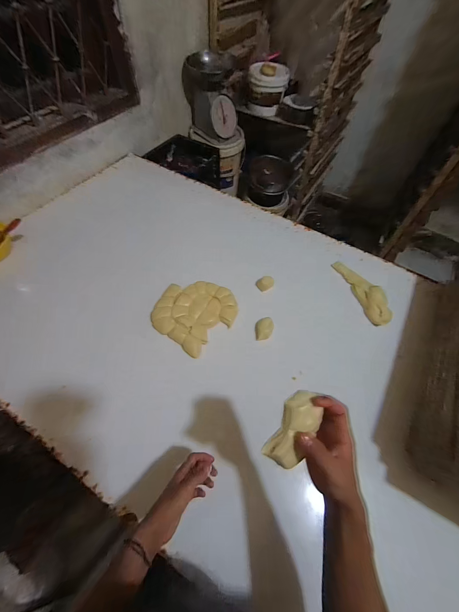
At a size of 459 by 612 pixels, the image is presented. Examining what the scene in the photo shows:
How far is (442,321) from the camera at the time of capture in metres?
0.695

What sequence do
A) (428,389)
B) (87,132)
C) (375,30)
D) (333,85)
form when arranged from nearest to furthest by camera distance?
1. (428,389)
2. (87,132)
3. (333,85)
4. (375,30)

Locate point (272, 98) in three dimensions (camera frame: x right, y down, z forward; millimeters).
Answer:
(236, -1141, 1362)

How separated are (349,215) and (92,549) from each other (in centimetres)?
249.1

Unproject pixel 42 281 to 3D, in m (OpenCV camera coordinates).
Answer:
(-0.686, -0.090, 0.909)

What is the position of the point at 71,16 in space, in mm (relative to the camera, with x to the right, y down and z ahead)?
(-504, -924, 792)

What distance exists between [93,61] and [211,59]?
2.018ft

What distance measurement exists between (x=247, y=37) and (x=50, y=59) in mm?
1023

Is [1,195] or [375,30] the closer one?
[1,195]

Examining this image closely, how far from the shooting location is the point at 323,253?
0.868 metres

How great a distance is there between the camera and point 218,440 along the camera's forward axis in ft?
1.865

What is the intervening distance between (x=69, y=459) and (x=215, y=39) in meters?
1.817

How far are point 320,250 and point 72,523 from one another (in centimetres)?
134.7

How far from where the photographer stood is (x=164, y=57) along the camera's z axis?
1096 millimetres

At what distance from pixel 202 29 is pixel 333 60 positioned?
0.633 m

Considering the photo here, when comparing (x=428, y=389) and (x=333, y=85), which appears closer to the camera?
(x=428, y=389)

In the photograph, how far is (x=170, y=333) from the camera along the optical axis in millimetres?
679

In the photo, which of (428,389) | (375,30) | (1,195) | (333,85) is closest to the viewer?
(428,389)

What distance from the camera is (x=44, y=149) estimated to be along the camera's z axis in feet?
2.963

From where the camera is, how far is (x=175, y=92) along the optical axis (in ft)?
4.003

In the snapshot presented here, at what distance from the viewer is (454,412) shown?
500 mm

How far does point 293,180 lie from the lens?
1.543m

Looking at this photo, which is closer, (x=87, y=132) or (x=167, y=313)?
(x=167, y=313)
